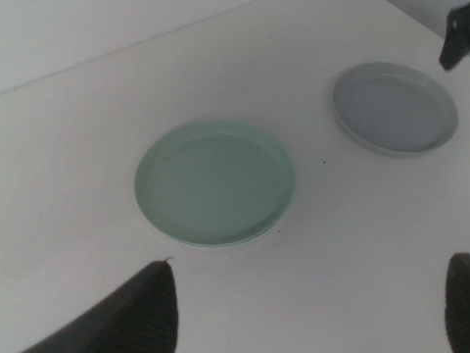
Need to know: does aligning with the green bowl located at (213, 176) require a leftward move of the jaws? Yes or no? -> Yes
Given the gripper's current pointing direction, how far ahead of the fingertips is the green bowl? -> 407 mm
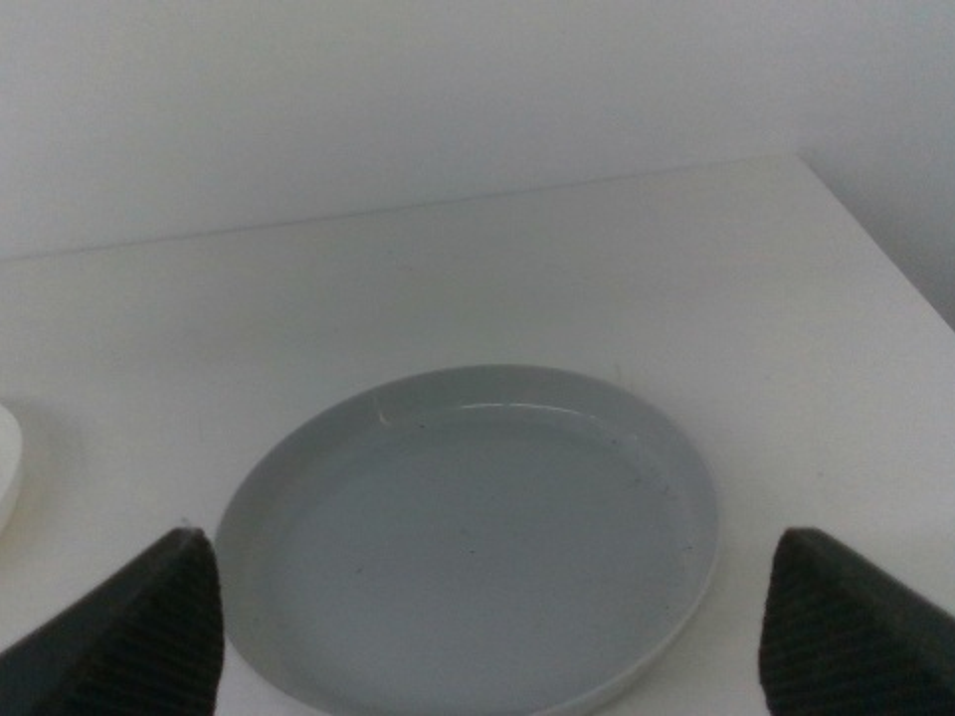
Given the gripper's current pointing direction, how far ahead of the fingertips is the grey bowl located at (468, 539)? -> 196 mm
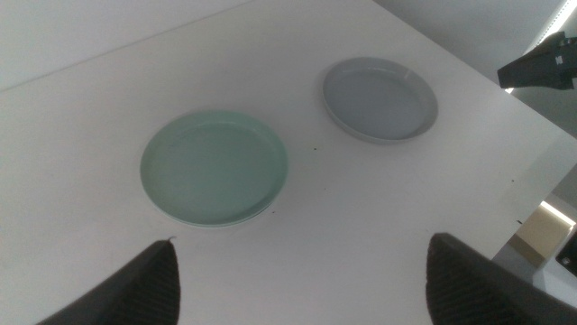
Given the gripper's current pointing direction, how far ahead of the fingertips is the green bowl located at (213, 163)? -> 406 mm
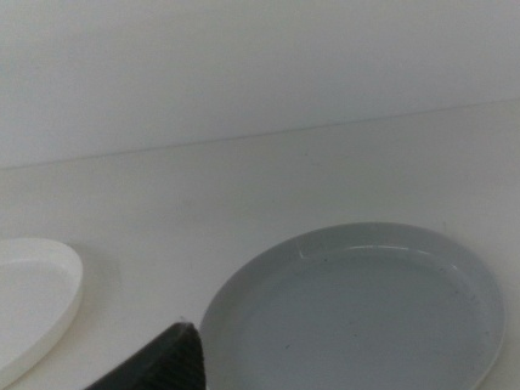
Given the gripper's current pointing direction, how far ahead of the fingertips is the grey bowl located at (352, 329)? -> 197 mm
